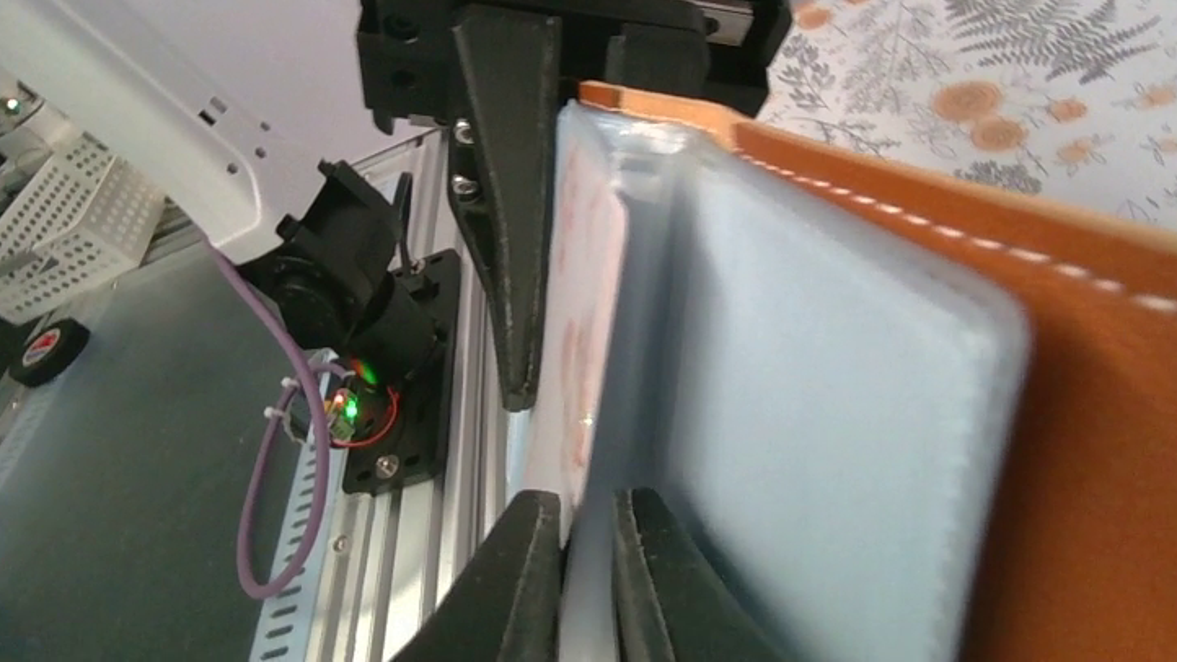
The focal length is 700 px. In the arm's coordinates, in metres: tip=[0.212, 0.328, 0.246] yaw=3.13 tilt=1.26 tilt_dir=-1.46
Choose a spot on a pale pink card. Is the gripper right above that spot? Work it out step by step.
Pale pink card: at (589, 289)
Where the gripper would land: (595, 525)
Gap right in the picture: about 0.007 m
Gap up in the picture: about 0.026 m
Picture right, in the arm's axes = (cos(yaw), sin(yaw)) = (cos(3.13), sin(3.13)) = (-1.000, 0.012)
Picture up, in the arm's axes = (-sin(yaw), cos(yaw)) = (-0.012, -1.000)
Move = gap right * picture right + gap up * picture up = 0.007 * (-1.000, 0.012) + 0.026 * (-0.012, -1.000) = (-0.007, -0.026) m
Target = tip + move = (0.212, 0.328) + (-0.007, -0.026) = (0.205, 0.302) m
Length of the move = sqrt((-0.007)^2 + (-0.026)^2) = 0.027 m
Lined up (within 0.02 m)? 0.027 >= 0.02, so no
